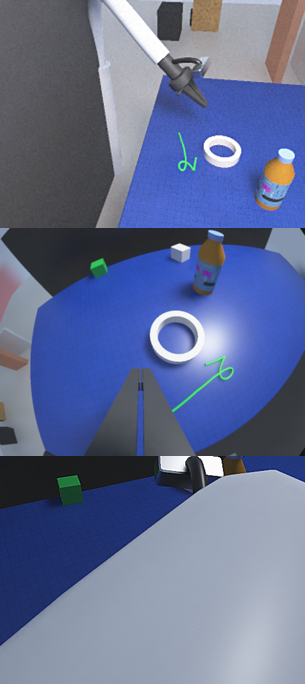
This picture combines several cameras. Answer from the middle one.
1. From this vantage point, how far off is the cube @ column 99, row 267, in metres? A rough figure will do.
Its depth is about 0.31 metres.
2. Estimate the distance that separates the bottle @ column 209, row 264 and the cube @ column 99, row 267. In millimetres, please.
roughly 317 millimetres
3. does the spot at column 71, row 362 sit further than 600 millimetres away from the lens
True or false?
False
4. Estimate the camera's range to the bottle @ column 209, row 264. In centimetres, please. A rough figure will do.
About 19 centimetres from the camera.
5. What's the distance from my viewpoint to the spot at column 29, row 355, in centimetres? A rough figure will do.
It's 105 centimetres away.
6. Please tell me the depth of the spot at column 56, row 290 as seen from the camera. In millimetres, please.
461 millimetres from the camera.
